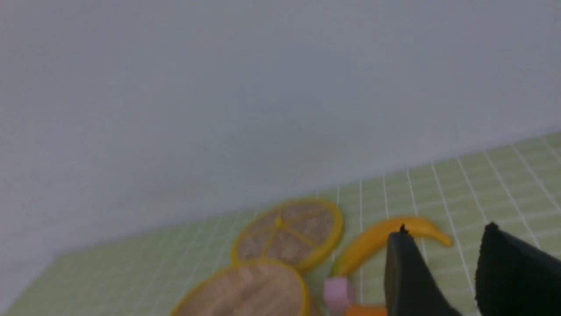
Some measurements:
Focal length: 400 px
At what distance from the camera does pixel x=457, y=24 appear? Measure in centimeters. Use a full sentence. The camera depth at pixel x=457, y=24 is 64.0 cm.
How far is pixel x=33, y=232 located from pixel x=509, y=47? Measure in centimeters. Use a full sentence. Pixel x=33, y=232 and pixel x=509, y=47 are 115.2 cm apart.
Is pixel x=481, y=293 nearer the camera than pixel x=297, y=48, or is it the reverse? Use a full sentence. Between pixel x=481, y=293 and pixel x=297, y=48, the one more in the foreground is pixel x=481, y=293.
